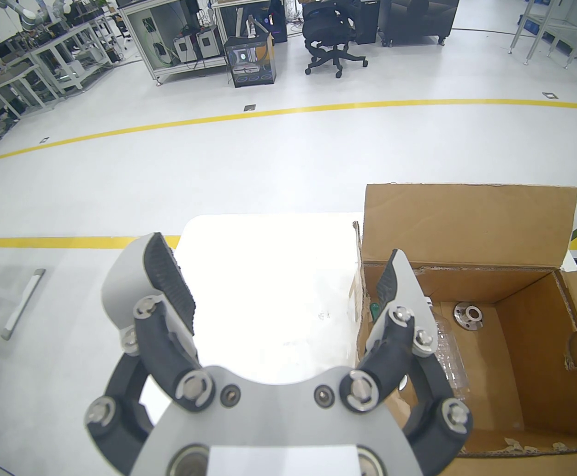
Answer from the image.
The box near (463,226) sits 32.1 centimeters from the camera.
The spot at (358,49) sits 272.4 centimeters from the camera.
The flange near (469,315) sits 43.2 centimeters from the camera.
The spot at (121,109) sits 257.0 centimeters from the camera.
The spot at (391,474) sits 4.7 centimeters from the camera.
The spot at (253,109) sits 215.8 centimeters from the camera.
